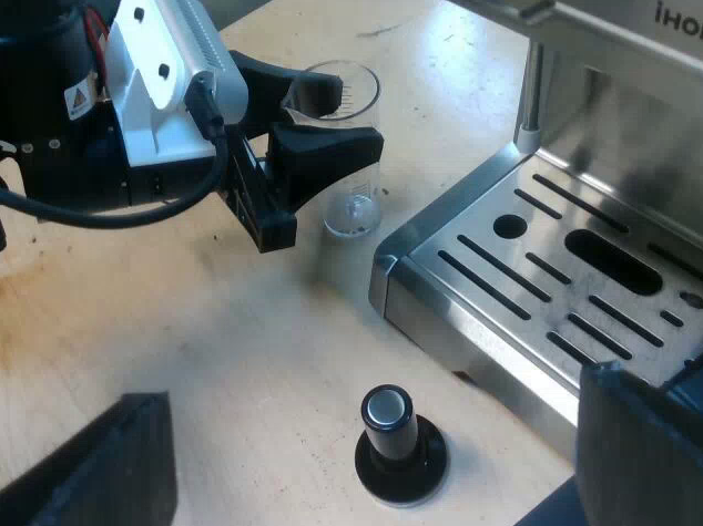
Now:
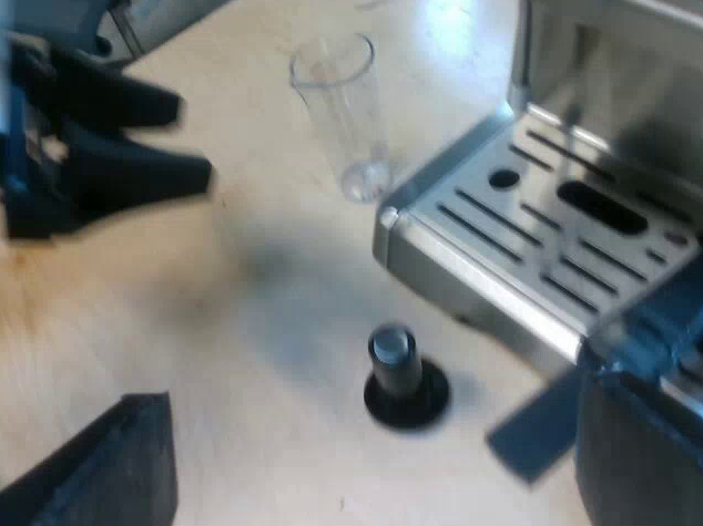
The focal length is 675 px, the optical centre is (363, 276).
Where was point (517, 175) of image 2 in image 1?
[522, 222]
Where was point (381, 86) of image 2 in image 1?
[382, 119]
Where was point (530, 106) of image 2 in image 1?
[538, 149]
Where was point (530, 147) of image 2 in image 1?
[537, 192]
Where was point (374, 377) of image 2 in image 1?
[366, 440]
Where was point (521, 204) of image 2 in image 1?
[527, 254]
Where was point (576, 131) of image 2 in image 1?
[584, 175]
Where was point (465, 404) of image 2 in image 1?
[464, 470]
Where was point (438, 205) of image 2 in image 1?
[438, 250]
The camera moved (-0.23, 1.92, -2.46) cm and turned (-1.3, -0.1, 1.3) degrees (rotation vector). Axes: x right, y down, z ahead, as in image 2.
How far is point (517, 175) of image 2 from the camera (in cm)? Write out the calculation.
Match in image 1: (522, 222)
Lens distortion: small
Without the rotation = (522, 222) rotated by (1.3, 0.1, -1.3) degrees = (522, 203)
Disparity in y = 203 - 175 = 28 px
Pixels from centre = 203 - 276 = -73 px
Depth = (focal length · move down - pixels from centre · move ahead) / disparity = (675 · 1.92 - (-73) · (-2.46)) / 28 = (1296 - 179.58) / 28 = 1116.42 / 28 = 39.9 cm
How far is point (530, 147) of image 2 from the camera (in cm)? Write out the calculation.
Match in image 1: (537, 192)
Lens distortion: small
Without the rotation = (537, 192) rotated by (1.3, 0.1, -1.3) degrees = (537, 172)
Disparity in y = 172 - 147 = 25 px
Pixels from centre = 172 - 276 = -104 px
Depth = (focal length · move down - pixels from centre · move ahead) / disparity = (675 · 1.92 - (-104) · (-2.46)) / 25 = (1296 - 255.84) / 25 = 1040.16 / 25 = 41.6 cm
